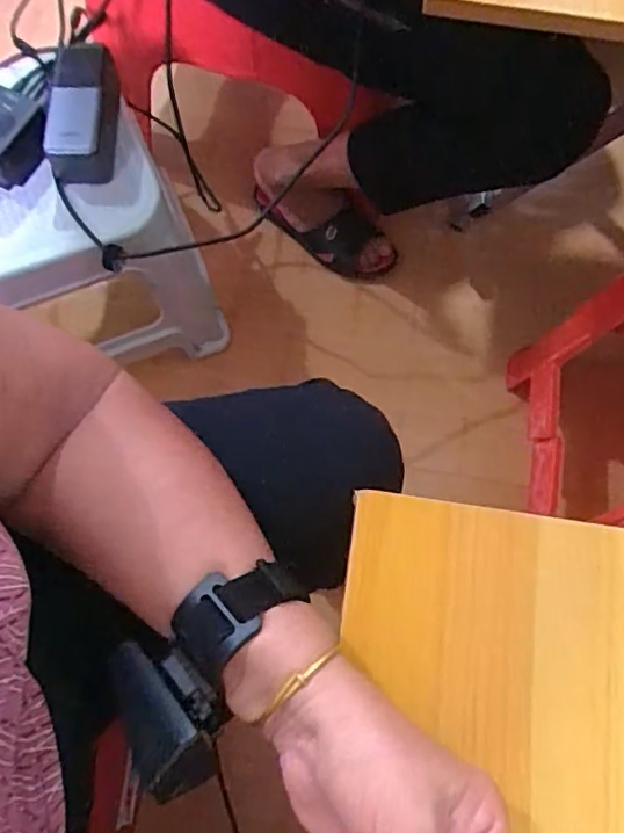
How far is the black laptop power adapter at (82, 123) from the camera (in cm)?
67.0
